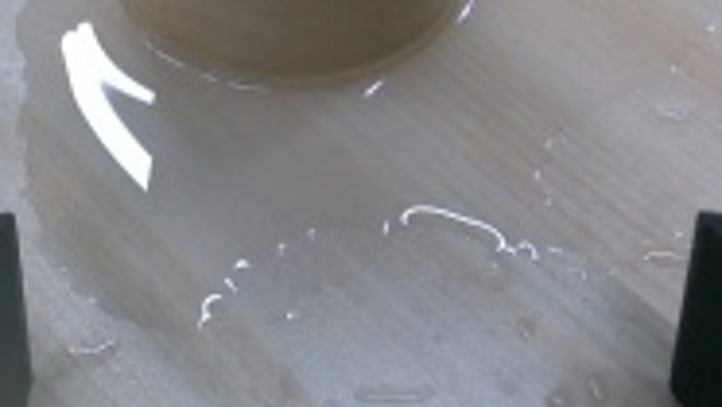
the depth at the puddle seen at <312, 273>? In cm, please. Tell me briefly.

In camera coordinates, the puddle seen at <312, 273> has a depth of 11.1cm.

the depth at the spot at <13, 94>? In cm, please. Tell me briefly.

In camera coordinates, the spot at <13, 94> has a depth of 12.1cm.

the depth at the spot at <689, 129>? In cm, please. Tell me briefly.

In camera coordinates, the spot at <689, 129> has a depth of 12.7cm.

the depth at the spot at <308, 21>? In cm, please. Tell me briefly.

In camera coordinates, the spot at <308, 21> has a depth of 11.2cm.

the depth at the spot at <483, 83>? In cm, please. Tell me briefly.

In camera coordinates, the spot at <483, 83> has a depth of 12.9cm.

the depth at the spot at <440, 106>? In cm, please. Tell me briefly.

In camera coordinates, the spot at <440, 106> has a depth of 12.6cm.

